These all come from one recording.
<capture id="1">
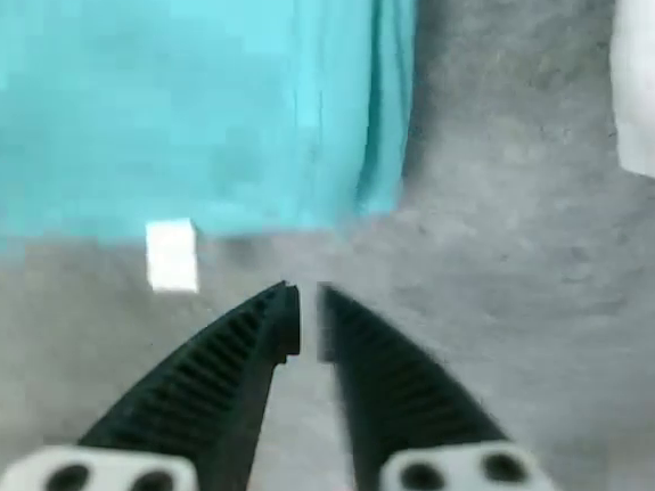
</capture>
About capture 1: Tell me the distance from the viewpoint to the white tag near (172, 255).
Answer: 18.4 centimetres
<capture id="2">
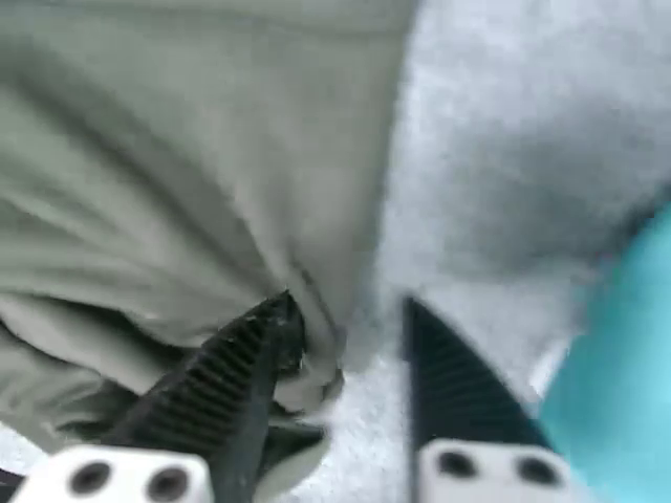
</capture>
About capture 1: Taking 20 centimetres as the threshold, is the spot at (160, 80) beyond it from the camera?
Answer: No
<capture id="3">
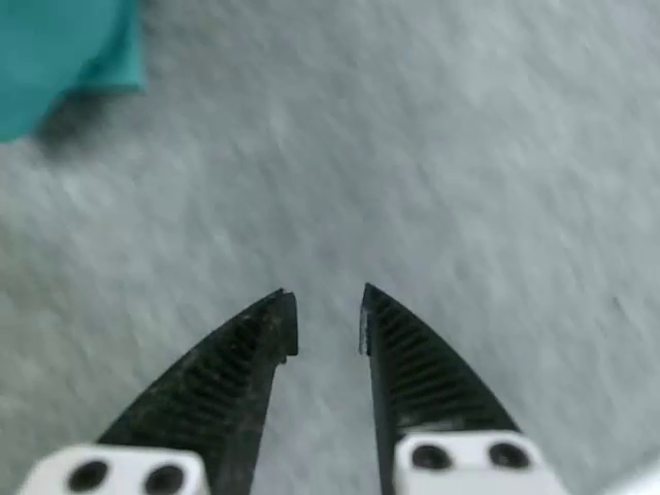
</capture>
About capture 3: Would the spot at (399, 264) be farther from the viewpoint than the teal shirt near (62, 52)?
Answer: Yes
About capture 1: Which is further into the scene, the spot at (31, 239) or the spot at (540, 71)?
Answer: The spot at (31, 239)
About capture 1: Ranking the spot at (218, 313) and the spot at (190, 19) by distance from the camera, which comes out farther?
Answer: The spot at (218, 313)
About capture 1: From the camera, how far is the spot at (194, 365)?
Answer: 10.2 centimetres
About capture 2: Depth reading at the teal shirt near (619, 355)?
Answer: 9.6 centimetres
